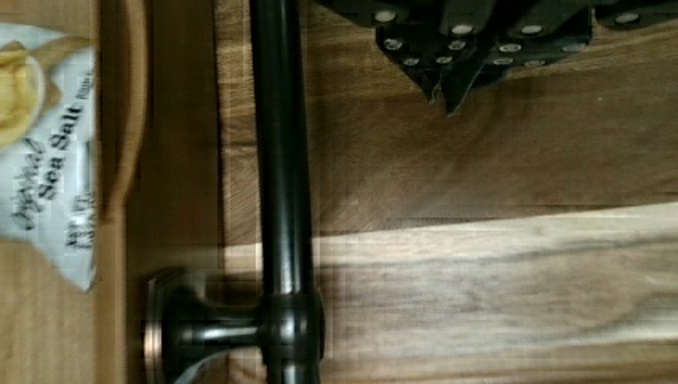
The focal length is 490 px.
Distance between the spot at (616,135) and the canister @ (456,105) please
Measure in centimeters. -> There isn't a canister in this view.
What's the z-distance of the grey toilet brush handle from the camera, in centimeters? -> The camera can't see the grey toilet brush handle from here.
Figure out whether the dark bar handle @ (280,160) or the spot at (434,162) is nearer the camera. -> The dark bar handle @ (280,160)
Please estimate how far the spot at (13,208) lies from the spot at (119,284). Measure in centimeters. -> Roughly 9.4 cm
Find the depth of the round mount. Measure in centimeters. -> Roughly 19.0 cm
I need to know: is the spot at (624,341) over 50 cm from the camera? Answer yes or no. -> No
